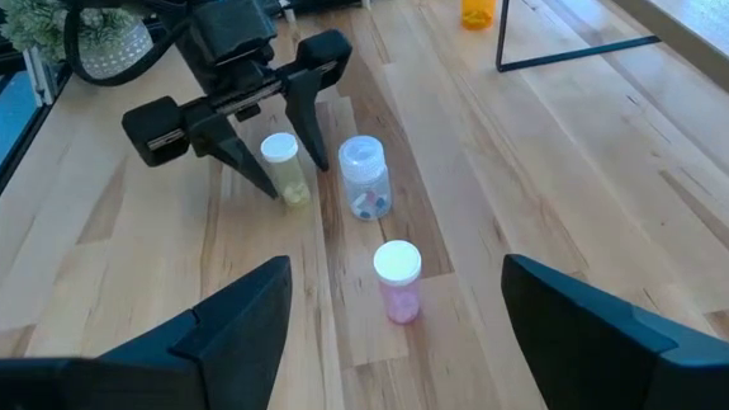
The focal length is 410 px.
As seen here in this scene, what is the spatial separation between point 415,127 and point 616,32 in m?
0.269

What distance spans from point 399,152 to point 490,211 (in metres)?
0.100

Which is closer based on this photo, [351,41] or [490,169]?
[490,169]

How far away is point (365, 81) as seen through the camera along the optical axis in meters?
0.451

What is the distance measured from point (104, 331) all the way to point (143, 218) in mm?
104

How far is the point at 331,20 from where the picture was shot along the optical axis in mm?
552

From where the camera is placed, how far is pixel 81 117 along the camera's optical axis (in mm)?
476

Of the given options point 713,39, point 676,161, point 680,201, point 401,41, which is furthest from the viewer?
point 401,41

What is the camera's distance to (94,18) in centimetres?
44.1

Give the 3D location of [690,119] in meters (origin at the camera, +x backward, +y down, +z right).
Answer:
(-0.352, -0.074, 0.283)

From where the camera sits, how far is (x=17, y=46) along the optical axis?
1.483ft

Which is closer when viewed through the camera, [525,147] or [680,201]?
[680,201]

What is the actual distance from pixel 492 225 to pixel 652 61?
0.274 m

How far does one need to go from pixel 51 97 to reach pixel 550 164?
1.914ft

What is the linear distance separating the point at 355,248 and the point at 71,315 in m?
0.218

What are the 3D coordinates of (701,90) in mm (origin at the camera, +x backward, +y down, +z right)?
(-374, -105, 311)

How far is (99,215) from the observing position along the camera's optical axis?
0.367 m

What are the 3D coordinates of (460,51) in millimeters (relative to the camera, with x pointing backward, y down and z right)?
(-466, -176, 110)

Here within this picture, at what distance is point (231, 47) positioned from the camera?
272 millimetres

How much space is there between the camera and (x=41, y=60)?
0.491m

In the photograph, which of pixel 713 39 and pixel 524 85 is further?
pixel 524 85

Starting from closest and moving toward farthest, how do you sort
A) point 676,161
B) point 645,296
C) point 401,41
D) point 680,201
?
point 645,296 < point 680,201 < point 676,161 < point 401,41

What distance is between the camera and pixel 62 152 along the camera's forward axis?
434mm
